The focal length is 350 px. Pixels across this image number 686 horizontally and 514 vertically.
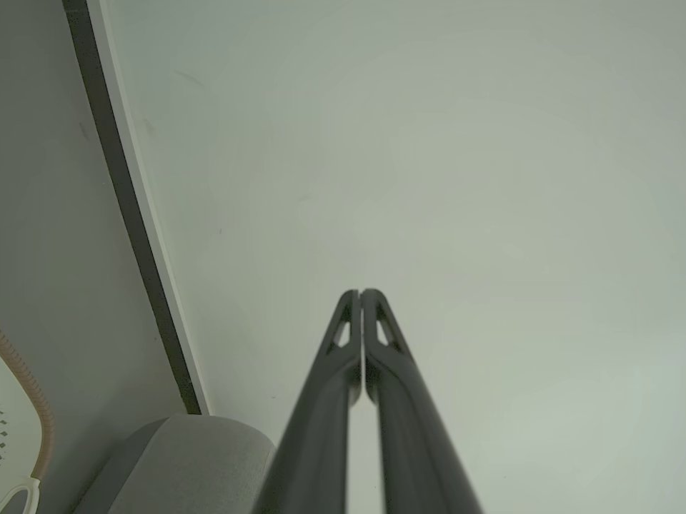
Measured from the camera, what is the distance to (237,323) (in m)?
0.837

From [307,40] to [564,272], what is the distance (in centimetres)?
67.7

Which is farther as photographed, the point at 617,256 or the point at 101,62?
the point at 617,256

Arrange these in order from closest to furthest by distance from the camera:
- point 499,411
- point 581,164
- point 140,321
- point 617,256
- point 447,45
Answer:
point 447,45
point 581,164
point 617,256
point 140,321
point 499,411

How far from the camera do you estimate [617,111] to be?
58.9cm

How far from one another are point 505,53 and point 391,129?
0.709ft

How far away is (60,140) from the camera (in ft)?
1.888

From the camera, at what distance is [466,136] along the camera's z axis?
624 mm

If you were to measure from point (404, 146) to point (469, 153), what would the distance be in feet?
0.399

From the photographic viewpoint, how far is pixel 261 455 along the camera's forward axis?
0.649 meters

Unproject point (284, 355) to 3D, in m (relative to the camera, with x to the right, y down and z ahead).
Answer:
(-0.149, 0.250, 0.872)

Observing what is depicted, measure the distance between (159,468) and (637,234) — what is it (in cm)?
101.8

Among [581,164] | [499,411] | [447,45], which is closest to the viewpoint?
[447,45]

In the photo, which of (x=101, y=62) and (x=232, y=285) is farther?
(x=232, y=285)

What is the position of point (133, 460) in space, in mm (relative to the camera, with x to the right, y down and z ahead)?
(-380, 370, 608)

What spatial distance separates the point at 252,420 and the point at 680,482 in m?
1.384

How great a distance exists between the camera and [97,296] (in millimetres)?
661

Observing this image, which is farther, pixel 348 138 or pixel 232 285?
pixel 232 285

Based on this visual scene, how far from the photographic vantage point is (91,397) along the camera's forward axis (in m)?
0.640

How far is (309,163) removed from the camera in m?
0.660

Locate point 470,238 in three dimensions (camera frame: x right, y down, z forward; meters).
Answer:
(0.263, -0.037, 0.708)

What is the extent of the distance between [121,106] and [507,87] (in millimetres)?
672

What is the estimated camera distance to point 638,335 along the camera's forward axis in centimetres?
77.5
